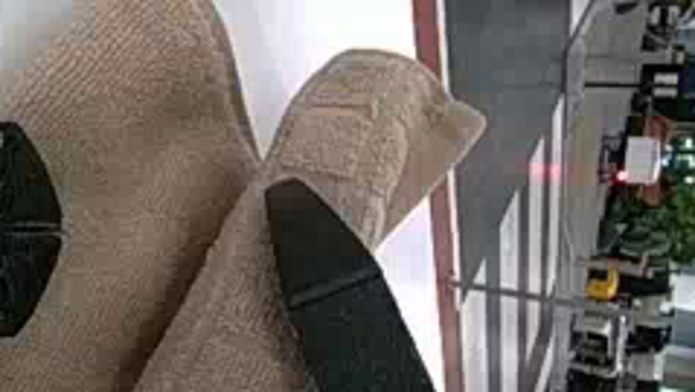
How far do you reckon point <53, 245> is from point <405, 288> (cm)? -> 39.0 centimeters
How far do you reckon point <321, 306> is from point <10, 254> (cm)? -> 9.0 centimeters
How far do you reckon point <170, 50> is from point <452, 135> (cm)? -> 14.1 centimeters
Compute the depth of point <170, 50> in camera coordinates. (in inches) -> 8.5 inches
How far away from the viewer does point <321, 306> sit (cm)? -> 19.1 centimeters
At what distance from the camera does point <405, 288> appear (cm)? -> 53.7 centimeters
